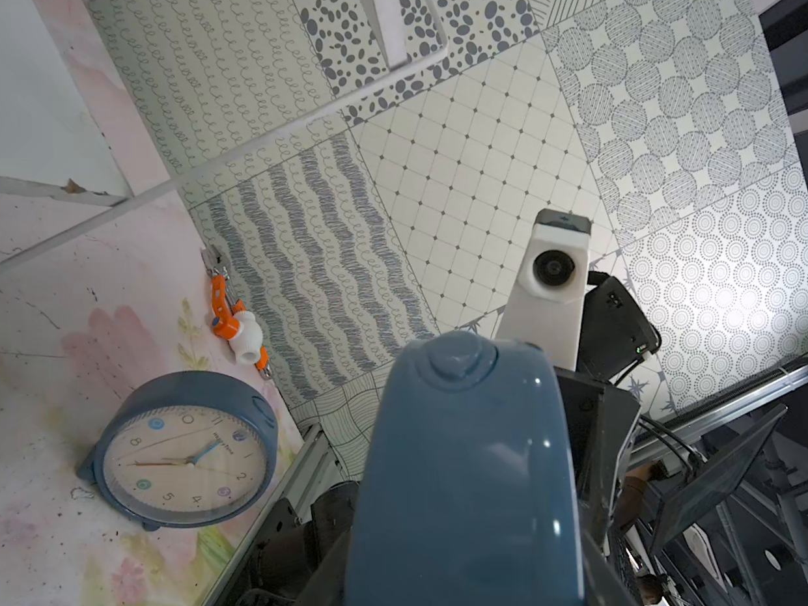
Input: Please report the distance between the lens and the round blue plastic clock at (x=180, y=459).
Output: The depth is 13.7 in.
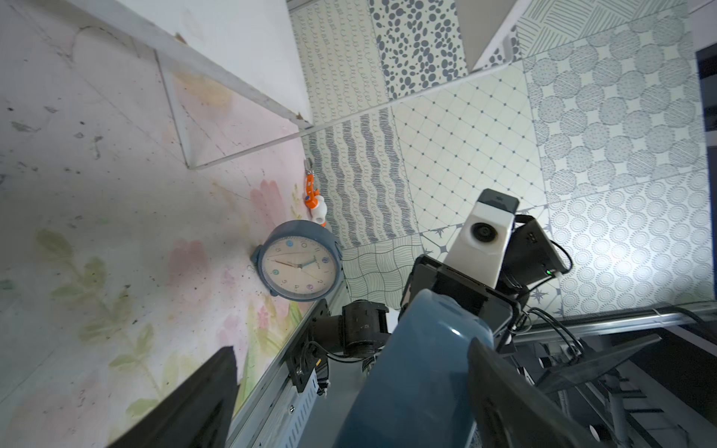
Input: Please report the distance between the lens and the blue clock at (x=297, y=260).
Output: The depth is 14.9 in.
